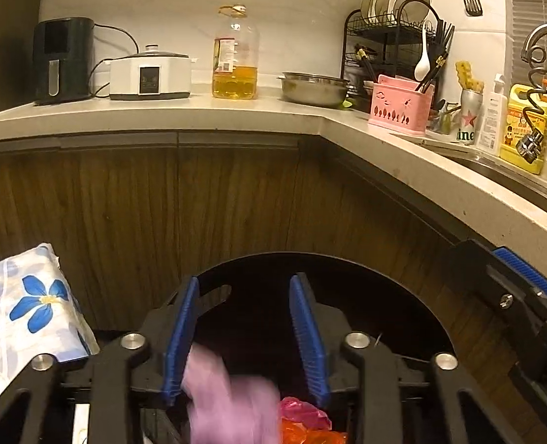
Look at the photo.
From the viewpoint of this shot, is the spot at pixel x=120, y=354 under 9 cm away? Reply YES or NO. YES
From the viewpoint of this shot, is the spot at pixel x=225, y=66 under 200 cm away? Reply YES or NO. YES
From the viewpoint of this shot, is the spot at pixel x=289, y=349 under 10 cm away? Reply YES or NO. NO
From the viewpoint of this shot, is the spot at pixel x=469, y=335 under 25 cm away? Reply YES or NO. NO
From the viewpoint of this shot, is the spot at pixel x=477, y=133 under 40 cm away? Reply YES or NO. NO
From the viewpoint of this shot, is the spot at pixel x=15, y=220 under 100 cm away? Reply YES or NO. YES
